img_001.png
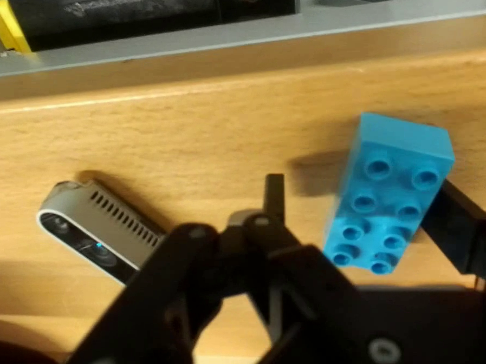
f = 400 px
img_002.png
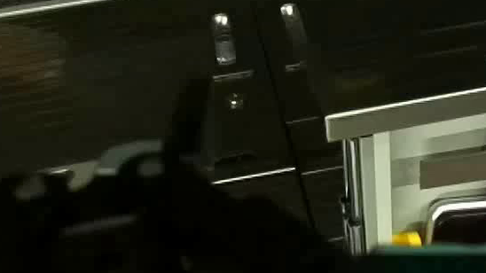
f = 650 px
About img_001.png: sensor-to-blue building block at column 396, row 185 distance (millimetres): 142
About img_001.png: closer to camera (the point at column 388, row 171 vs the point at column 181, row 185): point at column 388, row 171
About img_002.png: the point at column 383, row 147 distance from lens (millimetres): 400
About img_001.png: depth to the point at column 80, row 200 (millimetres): 193
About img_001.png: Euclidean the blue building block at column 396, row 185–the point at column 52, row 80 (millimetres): 167
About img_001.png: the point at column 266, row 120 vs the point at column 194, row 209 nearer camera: point at column 266, row 120
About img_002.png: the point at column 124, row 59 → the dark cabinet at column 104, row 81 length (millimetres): 65
